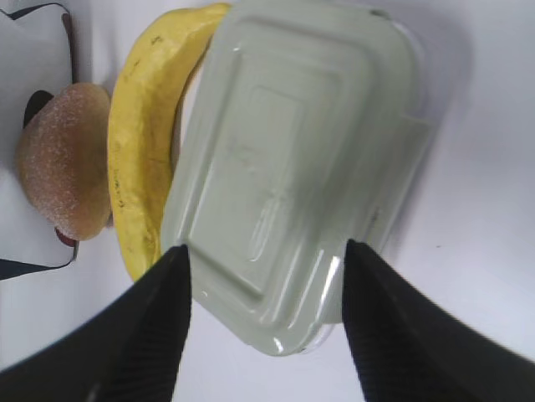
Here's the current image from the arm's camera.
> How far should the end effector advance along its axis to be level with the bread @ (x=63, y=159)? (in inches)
About 6.6 in.
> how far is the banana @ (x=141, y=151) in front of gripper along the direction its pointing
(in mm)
Around 157 mm forward.
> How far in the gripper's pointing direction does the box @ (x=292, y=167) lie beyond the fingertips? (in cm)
Around 5.2 cm forward.
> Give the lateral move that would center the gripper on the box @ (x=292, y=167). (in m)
Approximately 0.012 m to the right.
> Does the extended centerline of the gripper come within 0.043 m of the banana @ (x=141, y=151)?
Nope.
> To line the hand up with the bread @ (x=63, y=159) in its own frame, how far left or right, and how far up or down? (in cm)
It's 13.5 cm to the left and 2.7 cm down in the gripper's frame.
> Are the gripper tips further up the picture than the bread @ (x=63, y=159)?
Nope.
